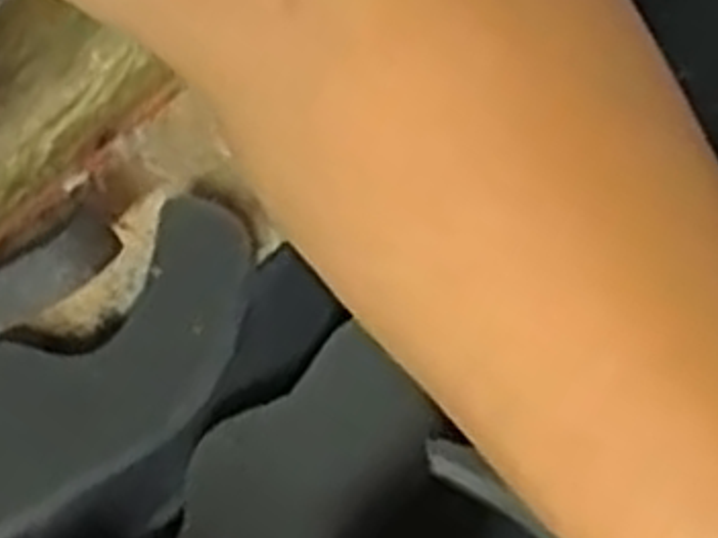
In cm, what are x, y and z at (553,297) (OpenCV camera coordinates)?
(3.9, 0.6, 27.6)

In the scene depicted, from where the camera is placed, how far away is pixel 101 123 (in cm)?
41.6

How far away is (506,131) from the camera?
27.6 centimetres

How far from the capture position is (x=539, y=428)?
28.3cm

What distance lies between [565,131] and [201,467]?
0.17 metres

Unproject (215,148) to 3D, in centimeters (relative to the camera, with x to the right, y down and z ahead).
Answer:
(-4.4, -3.7, 43.0)

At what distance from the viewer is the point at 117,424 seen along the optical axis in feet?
1.29

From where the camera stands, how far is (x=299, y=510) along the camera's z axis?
401mm

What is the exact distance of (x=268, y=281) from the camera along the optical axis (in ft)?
1.36

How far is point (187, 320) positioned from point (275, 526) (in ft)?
0.21

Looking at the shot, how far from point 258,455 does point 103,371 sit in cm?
4.9

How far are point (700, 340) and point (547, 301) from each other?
0.103 feet

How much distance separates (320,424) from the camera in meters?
0.40

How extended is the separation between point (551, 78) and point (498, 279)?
42 millimetres

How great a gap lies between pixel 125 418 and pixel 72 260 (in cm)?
5.3

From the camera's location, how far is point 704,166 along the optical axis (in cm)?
29.3

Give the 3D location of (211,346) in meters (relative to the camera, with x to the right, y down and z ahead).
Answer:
(-0.041, 0.021, 0.395)

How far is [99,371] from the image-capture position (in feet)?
1.31
